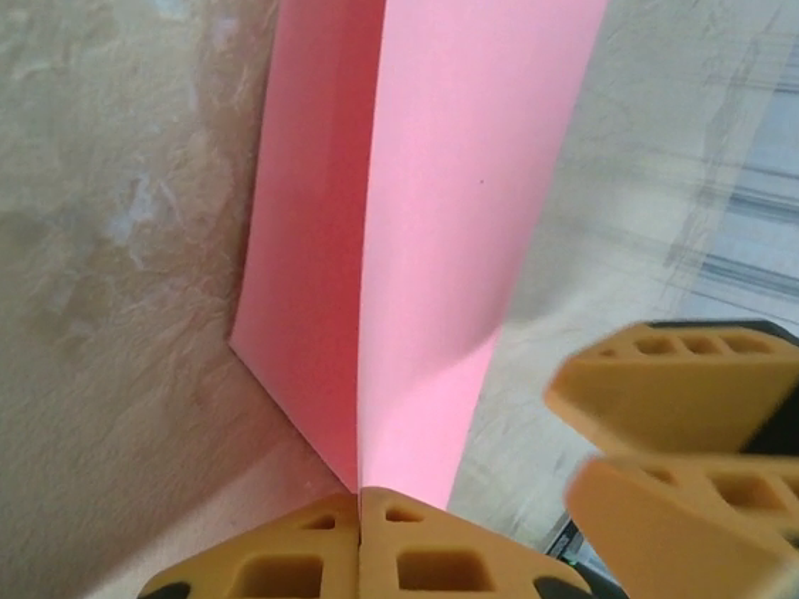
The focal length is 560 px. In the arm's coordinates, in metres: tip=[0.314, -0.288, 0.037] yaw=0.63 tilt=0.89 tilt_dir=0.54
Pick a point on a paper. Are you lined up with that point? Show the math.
Paper: at (443, 216)
Spot straight below the gripper: (272, 456)
Gap right in the picture ≈ 0.050 m
Gap up in the picture ≈ 0.035 m
Picture right, in the arm's axes = (cos(yaw), sin(yaw)) = (cos(0.63), sin(0.63)) = (0.808, 0.589)
Picture up, in the arm's axes = (-sin(yaw), cos(yaw)) = (-0.589, 0.808)
Move = gap right × picture right + gap up × picture up = 0.050 × (0.808, 0.589) + 0.035 × (-0.589, 0.808) = (0.020, 0.058) m
Target = tip + move = (0.314, -0.288) + (0.020, 0.058) = (0.334, -0.230) m
Distance to move = √(0.020² + 0.058²) = 0.061 m
Lined up (within 0.02 m)? 0.061 ≥ 0.02, so no
